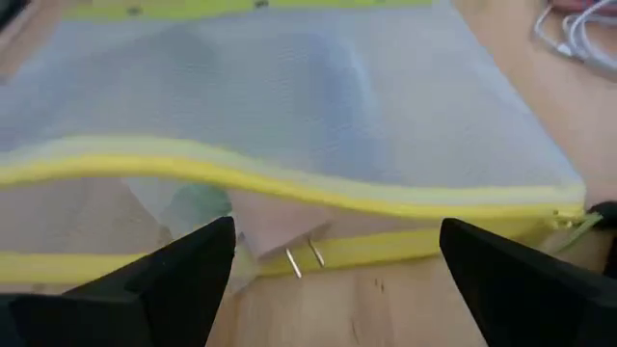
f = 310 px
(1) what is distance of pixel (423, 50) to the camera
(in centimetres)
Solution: The depth is 24.9cm.
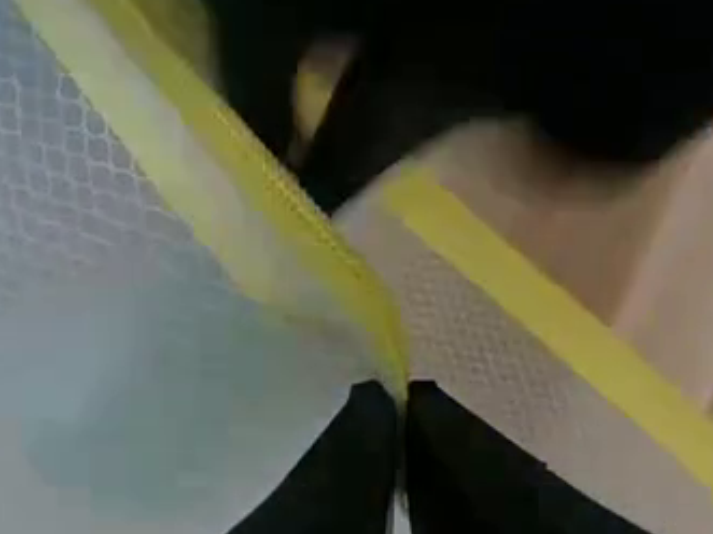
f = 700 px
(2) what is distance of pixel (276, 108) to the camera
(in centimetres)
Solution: The depth is 13.5cm.
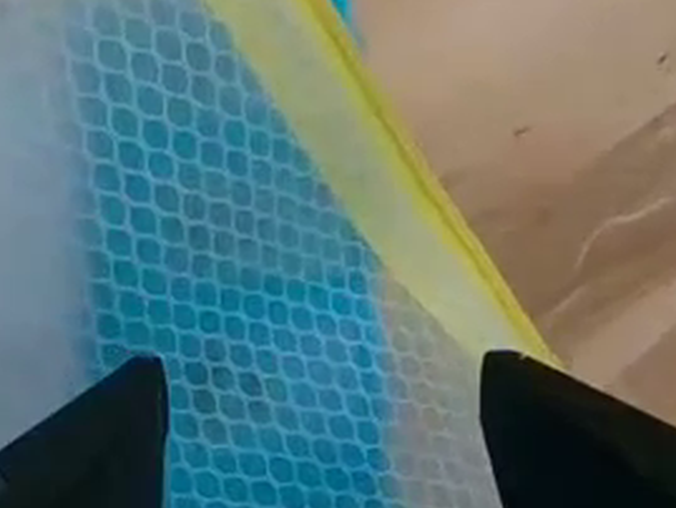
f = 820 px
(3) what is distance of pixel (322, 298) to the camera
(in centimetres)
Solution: The depth is 16.7cm.
